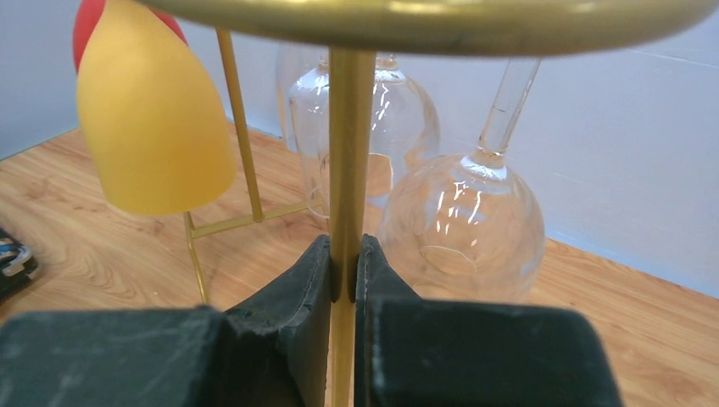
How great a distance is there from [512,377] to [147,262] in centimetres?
45.2

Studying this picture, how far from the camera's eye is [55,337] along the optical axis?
3.3cm

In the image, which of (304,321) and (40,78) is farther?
(40,78)

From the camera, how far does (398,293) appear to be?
3.45 inches

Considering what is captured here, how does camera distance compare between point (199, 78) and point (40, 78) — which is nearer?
point (199, 78)

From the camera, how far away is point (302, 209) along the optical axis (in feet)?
1.571

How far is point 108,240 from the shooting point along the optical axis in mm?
423

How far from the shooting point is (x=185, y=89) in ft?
0.682

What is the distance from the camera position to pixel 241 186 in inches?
20.14

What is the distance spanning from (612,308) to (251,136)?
0.554 metres

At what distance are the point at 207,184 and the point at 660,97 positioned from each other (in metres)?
0.421

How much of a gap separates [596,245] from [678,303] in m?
0.100

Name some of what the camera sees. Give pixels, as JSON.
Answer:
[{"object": "yellow glass", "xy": [153, 127]}, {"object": "clear glass", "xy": [462, 220]}]

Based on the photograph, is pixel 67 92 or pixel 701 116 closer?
pixel 701 116

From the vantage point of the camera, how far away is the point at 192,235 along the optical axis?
40.8 centimetres

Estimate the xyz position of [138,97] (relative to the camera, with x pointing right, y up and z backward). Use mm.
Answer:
(-116, 55, -192)

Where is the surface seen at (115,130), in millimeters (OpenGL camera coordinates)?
(-128, 38, -192)

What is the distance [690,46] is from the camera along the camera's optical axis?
32.2 centimetres
